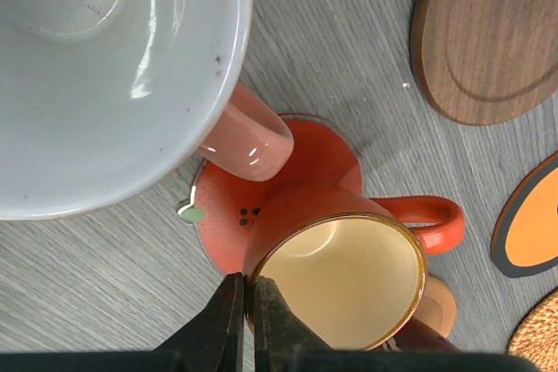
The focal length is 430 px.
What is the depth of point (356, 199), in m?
0.142
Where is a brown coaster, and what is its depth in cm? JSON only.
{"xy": [502, 46], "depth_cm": 17.0}
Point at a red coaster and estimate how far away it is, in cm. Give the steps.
Pixel: (228, 196)
Endpoints: (198, 232), (341, 139)
Span in pixels = sqrt((341 - 198)^2 + (232 - 139)^2) = 171 px
Actual span ≈ 7.2 cm
Distance = focal length * actual span / span in pixels = 430 * 7.2 / 171 = 18.1 cm
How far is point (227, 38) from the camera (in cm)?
6.3
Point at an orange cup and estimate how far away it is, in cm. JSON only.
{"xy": [333, 246], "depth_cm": 17.4}
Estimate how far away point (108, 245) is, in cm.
18.0
